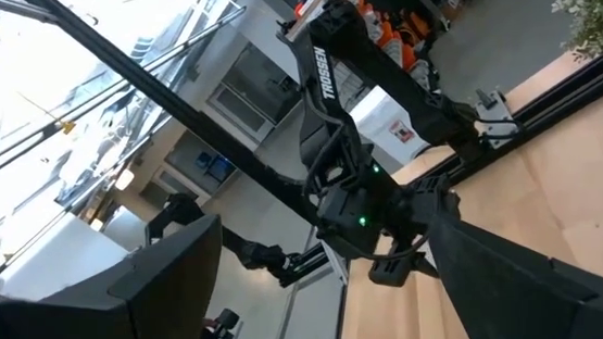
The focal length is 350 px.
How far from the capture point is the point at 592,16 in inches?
17.08

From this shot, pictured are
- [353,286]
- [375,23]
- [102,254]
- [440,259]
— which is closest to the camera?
[440,259]

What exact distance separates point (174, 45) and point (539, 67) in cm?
429.3

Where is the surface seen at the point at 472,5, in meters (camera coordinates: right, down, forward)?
(1.851, -1.780, 3.836)

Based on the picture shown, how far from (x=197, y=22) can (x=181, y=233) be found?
541.2 centimetres

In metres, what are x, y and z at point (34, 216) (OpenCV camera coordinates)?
(-3.427, 0.606, 4.335)

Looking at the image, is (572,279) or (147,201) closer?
(572,279)

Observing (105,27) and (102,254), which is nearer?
(105,27)

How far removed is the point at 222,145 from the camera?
770 millimetres

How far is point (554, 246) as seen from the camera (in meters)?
0.466

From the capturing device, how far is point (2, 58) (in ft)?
9.473

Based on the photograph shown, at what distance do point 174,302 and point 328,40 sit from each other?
56.8 centimetres

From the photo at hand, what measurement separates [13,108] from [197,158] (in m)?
2.379

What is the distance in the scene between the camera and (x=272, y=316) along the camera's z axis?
2.821 meters

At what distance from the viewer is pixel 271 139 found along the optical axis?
5663 millimetres

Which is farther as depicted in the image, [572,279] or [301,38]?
[301,38]

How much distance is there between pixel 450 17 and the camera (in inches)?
155.83

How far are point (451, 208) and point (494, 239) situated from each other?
366 millimetres

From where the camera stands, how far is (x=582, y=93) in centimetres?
57.3

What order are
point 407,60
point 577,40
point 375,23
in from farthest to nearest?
point 407,60 → point 375,23 → point 577,40

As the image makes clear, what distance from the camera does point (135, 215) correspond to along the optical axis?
5.094 m

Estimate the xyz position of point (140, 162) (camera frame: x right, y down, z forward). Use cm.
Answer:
(-240.8, -10.5, 514.3)

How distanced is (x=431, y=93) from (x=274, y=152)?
186.83 inches
